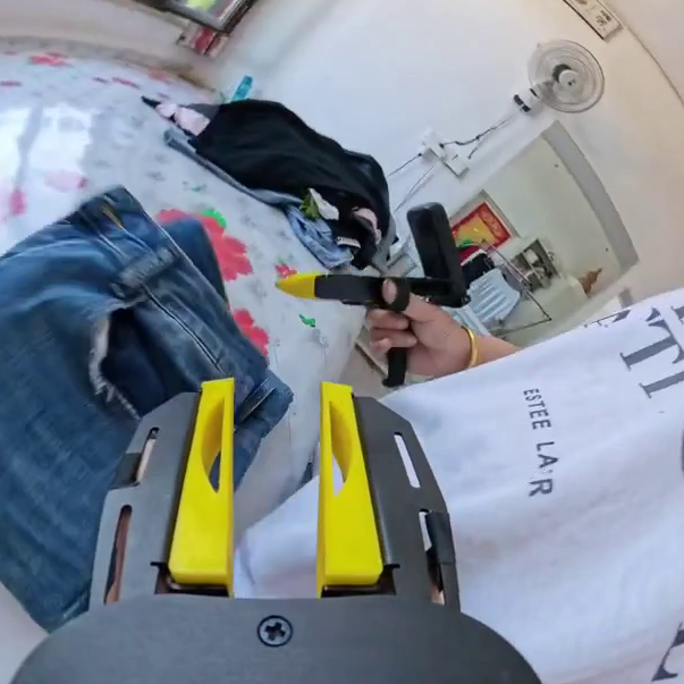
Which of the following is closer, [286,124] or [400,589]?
[400,589]

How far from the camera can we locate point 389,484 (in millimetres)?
80

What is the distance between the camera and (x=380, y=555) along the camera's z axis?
0.062 m

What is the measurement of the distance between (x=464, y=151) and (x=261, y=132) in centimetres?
146.2

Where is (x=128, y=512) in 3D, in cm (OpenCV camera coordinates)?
(-5.2, 4.2, 5.9)

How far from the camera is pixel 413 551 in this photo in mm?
64

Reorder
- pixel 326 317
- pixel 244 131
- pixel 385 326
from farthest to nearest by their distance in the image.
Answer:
pixel 244 131
pixel 326 317
pixel 385 326

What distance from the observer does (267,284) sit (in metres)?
0.580

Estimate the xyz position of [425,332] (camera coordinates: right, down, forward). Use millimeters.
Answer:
(86, -10, 325)

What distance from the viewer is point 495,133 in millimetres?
1690

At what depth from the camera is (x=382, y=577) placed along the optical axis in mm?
60

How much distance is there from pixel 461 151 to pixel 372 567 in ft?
7.501

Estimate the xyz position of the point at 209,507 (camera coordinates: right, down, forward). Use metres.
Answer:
(-0.031, 0.039, 0.065)

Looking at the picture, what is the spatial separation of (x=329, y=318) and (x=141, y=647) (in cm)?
64.4

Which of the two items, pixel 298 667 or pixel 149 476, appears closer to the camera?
pixel 298 667

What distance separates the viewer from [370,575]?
57mm

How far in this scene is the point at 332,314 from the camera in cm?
68.1

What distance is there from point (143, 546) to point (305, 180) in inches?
38.07

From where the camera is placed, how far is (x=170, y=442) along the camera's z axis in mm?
78

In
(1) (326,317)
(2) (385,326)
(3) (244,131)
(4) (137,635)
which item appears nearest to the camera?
(4) (137,635)

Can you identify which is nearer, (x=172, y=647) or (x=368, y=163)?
(x=172, y=647)

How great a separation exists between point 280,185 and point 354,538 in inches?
37.69

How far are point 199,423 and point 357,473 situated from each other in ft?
0.163
